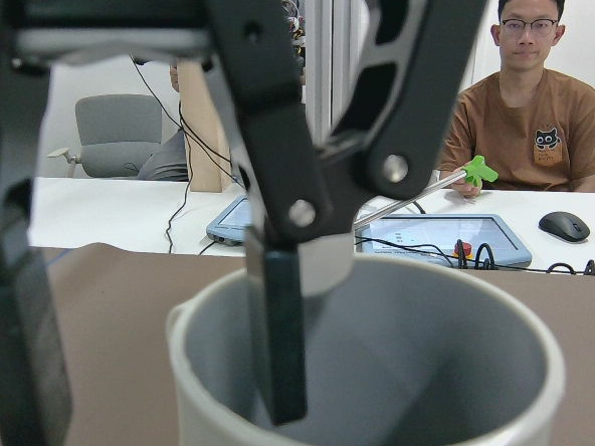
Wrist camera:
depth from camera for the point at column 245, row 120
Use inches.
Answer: 3.5 inches.
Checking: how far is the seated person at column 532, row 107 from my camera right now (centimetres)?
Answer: 141.5 centimetres.
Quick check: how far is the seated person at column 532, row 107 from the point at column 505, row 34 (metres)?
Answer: 0.238 metres.
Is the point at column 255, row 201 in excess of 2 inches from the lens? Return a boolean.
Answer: True
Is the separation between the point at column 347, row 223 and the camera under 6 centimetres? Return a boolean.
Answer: False
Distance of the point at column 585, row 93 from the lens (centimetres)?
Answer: 136.4 centimetres.
